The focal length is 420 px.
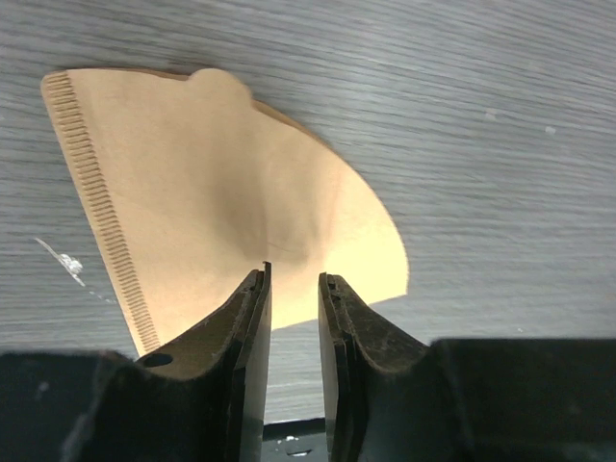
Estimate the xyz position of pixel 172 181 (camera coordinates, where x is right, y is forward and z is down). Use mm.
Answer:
(-45, 139, -17)

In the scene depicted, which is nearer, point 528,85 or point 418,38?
point 418,38

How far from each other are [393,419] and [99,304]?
5.41 inches

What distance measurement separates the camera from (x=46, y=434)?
0.029 m

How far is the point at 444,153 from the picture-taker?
16.8cm

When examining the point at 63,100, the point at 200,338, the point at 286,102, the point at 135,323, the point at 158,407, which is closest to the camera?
the point at 158,407

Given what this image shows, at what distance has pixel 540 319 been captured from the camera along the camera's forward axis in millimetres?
248

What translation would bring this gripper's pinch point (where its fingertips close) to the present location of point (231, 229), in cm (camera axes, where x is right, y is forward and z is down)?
(-2.4, 0.5, -1.9)

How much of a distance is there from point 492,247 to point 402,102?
0.094 m

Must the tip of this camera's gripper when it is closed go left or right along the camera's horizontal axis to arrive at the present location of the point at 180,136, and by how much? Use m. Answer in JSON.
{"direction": "left", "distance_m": 0.036}

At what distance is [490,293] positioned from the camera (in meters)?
0.221

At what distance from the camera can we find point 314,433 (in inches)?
9.31

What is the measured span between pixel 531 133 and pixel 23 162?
0.623 ft

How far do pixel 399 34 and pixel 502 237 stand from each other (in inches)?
4.47

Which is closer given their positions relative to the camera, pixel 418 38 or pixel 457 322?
pixel 418 38

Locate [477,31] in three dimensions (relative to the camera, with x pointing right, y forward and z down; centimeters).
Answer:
(6.0, 14.7, -7.1)

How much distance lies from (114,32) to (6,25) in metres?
0.026

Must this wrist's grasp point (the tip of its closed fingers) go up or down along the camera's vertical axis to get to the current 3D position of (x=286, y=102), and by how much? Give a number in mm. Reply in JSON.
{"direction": "up", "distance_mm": 62}

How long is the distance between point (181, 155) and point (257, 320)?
6.2cm

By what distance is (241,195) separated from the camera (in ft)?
0.487

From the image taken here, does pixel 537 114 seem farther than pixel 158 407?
Yes

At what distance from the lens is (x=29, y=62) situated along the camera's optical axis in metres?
0.112

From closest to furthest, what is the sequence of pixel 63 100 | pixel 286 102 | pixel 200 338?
1. pixel 200 338
2. pixel 63 100
3. pixel 286 102

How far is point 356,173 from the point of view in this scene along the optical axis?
0.159 metres

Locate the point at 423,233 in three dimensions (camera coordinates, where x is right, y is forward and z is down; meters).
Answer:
(0.051, 0.186, 0.001)

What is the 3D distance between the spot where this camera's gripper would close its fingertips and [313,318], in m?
0.044

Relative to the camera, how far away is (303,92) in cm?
13.9
